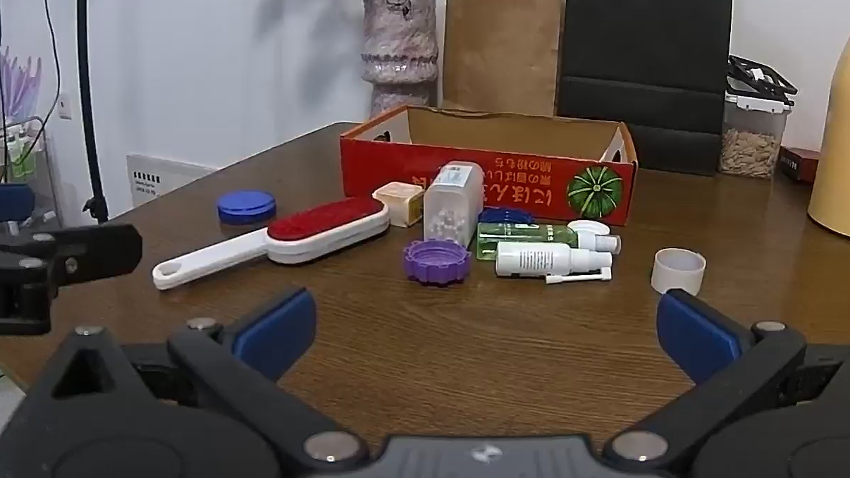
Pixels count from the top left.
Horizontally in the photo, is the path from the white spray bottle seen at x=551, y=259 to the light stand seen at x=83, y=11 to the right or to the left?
Left
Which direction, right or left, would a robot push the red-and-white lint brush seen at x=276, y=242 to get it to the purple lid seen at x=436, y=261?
Right
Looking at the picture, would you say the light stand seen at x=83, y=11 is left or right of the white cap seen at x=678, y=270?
Left
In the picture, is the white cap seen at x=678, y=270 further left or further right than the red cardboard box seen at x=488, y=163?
Right
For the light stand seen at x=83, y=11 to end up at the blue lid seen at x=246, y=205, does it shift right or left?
Right
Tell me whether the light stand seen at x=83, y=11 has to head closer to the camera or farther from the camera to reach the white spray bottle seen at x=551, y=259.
Closer
